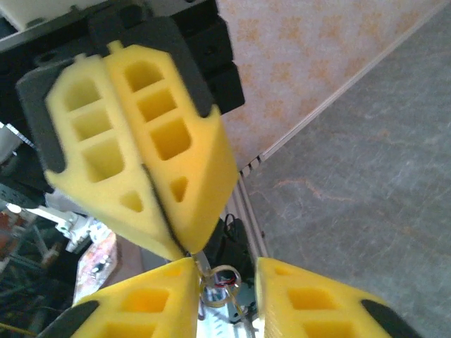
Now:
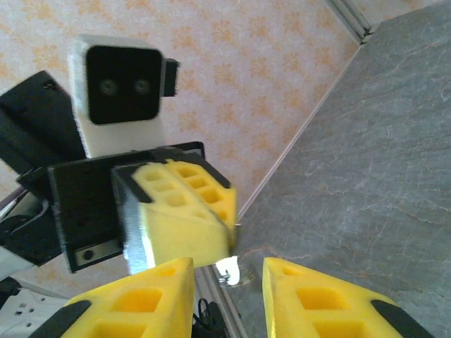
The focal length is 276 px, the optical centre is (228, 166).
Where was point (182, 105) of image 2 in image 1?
[244, 10]
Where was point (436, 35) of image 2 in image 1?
out of view
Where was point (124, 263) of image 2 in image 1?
hidden
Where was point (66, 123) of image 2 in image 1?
moved
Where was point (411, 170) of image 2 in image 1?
out of view
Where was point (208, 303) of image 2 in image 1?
[235, 218]
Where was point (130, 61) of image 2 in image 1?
moved
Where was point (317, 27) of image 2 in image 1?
out of view
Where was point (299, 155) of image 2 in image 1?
[361, 94]
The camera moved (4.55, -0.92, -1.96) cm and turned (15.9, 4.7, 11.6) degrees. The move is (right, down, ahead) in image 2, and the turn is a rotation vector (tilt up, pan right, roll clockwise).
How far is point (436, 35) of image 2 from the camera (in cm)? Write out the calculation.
Same point in image 1: out of view, so can't triangulate
Depth ≈ 48.8 cm
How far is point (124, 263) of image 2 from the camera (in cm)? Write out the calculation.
Same point in image 1: hidden, so can't triangulate
Depth ≈ 69.3 cm
